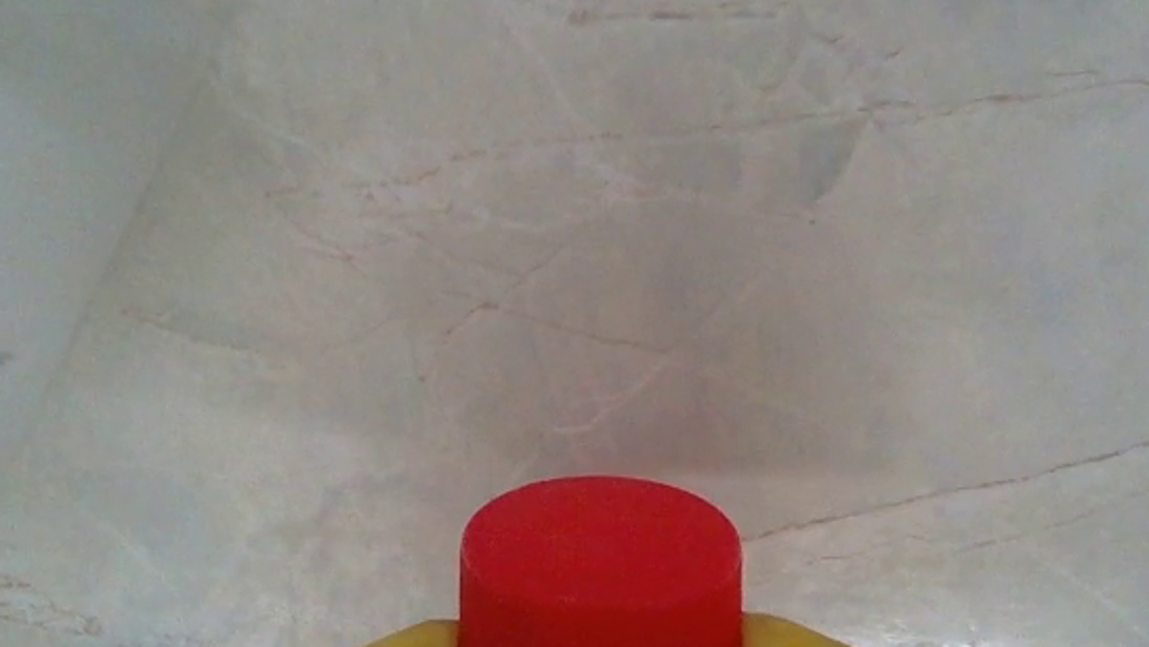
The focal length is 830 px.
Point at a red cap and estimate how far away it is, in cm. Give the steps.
Location: (597, 580)
Opposite edges: (461, 619), (740, 619)
Span in pixels = 740 - 461 = 279 px
Physical span: about 2.8 cm
Distance = focal length * physical span / span in pixels = 830 * 2.8 / 279 = 8.3 cm
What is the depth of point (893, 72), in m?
0.096
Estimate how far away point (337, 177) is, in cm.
10.8
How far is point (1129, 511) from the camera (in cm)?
10.6
